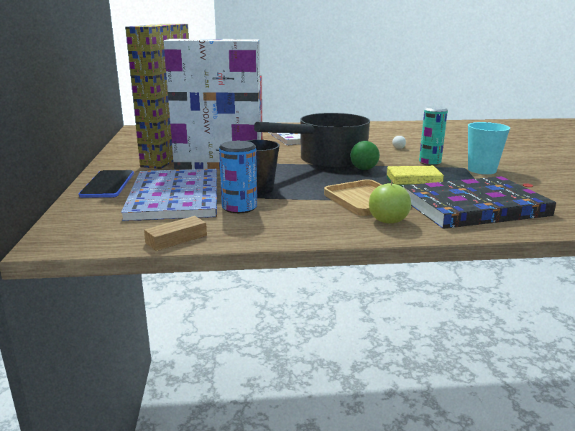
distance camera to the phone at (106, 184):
1.07 meters
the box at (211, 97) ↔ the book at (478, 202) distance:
0.59 meters
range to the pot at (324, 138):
1.20 meters
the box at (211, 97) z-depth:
1.12 meters
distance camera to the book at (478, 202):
0.93 meters
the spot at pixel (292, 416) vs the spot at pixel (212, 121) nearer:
The spot at pixel (212, 121)
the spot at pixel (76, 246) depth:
0.81 meters
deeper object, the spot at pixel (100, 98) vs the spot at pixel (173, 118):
The spot at pixel (100, 98)
